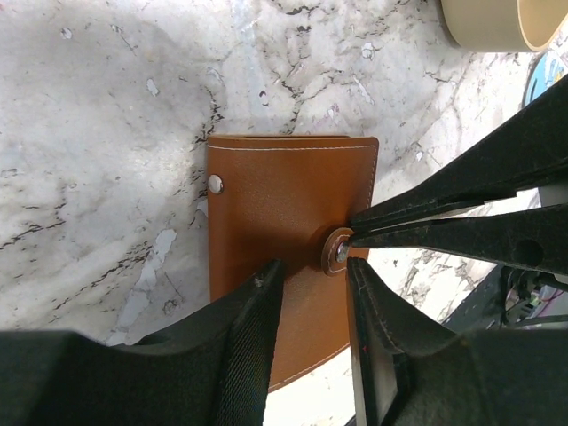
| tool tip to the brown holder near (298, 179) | 1.3 in |
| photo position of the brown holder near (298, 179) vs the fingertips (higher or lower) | higher |
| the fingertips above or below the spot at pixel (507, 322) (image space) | above |
